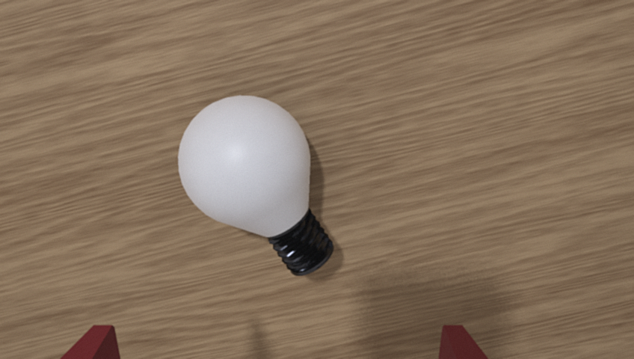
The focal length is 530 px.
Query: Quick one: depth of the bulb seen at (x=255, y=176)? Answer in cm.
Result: 21.4cm
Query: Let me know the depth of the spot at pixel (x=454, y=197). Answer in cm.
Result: 28.5cm
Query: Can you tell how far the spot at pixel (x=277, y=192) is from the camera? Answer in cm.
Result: 22.1cm
